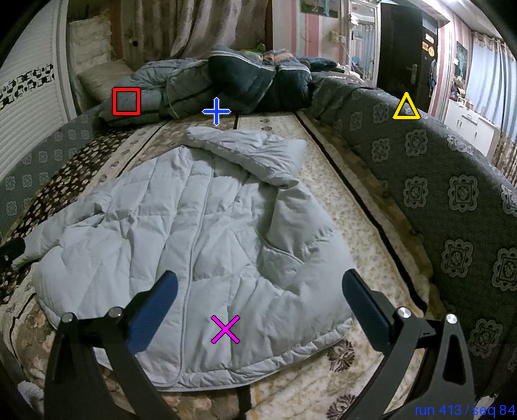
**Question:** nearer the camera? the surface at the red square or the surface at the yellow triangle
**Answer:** The surface at the yellow triangle

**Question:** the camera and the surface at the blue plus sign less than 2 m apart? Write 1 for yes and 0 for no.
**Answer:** 1

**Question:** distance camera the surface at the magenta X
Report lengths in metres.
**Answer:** 0.200 m

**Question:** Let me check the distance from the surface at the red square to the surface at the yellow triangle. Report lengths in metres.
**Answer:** 1.427 m

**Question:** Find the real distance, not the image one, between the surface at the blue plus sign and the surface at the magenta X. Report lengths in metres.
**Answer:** 1.106 m

